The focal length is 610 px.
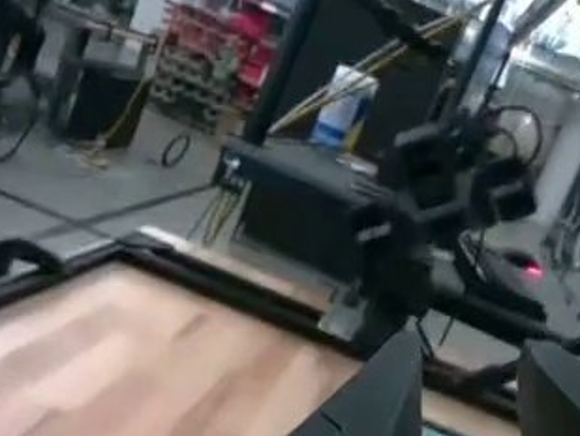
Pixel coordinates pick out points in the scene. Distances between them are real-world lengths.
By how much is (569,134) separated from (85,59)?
3533 mm

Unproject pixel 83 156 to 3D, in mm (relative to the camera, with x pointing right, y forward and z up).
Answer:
(-1327, 4410, 395)

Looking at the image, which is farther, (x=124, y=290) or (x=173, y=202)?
(x=173, y=202)

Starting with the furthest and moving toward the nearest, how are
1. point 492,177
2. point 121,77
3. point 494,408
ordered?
1. point 121,77
2. point 494,408
3. point 492,177

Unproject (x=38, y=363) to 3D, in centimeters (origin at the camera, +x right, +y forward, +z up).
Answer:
(-21.5, 57.9, -12.9)

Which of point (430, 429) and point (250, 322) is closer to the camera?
point (430, 429)

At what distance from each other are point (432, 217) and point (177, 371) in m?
0.295

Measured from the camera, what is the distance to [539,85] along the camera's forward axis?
15.076 feet

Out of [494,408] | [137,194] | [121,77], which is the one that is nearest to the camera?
[494,408]

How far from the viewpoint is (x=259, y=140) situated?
1262mm

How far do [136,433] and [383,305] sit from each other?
0.374 metres

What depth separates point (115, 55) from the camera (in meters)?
4.580

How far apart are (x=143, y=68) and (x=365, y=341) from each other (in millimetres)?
4178

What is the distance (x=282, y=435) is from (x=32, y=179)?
3486mm

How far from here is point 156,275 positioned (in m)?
0.830

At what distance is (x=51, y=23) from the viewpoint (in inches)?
171.56

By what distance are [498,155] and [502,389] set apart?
0.371 meters

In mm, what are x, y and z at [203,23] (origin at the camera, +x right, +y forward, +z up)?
(-585, 4656, 1388)

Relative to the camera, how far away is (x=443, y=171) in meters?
0.594

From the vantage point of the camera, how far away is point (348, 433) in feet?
0.224

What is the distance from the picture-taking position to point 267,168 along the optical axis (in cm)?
124.4

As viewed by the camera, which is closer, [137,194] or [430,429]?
[430,429]

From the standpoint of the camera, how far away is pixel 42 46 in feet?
14.357
